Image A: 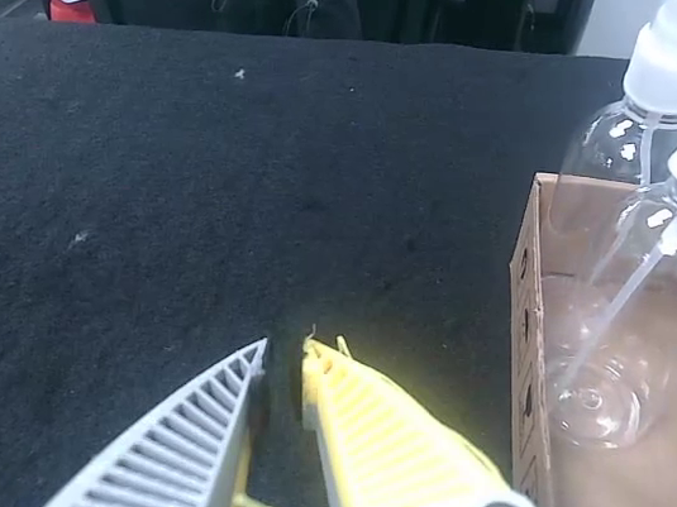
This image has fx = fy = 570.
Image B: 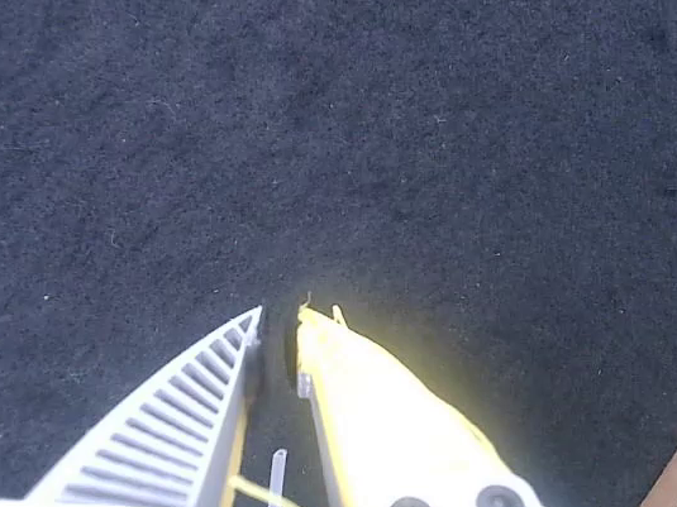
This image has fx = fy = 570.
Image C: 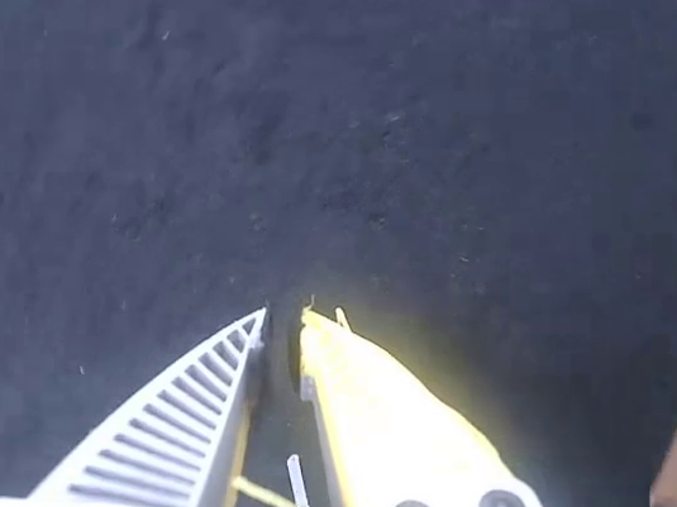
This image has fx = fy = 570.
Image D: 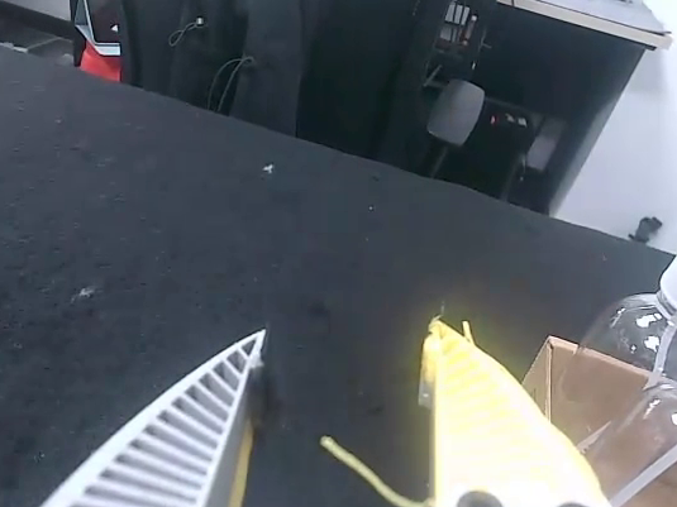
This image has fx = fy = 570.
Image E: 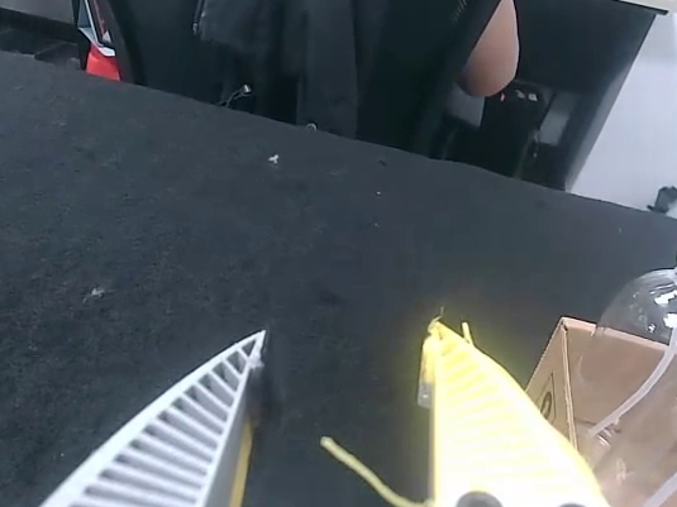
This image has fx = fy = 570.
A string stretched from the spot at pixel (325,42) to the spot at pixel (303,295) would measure 14.9in.
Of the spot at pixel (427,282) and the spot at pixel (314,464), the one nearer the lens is the spot at pixel (314,464).
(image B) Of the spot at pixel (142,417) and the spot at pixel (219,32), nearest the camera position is the spot at pixel (142,417).
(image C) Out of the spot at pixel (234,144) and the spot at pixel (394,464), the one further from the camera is the spot at pixel (234,144).
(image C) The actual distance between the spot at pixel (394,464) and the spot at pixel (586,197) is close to 7.3in.
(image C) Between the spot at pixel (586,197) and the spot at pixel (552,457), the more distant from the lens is the spot at pixel (586,197).
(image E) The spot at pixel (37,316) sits 11.9in from the camera.
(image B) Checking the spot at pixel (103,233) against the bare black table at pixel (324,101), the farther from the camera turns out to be the bare black table at pixel (324,101).
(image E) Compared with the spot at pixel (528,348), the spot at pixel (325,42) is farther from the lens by 11.4in.
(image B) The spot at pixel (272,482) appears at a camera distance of 7.0in.
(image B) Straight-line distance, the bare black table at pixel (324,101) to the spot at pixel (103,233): 3.9in.
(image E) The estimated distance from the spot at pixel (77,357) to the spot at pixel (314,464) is 5.0in.
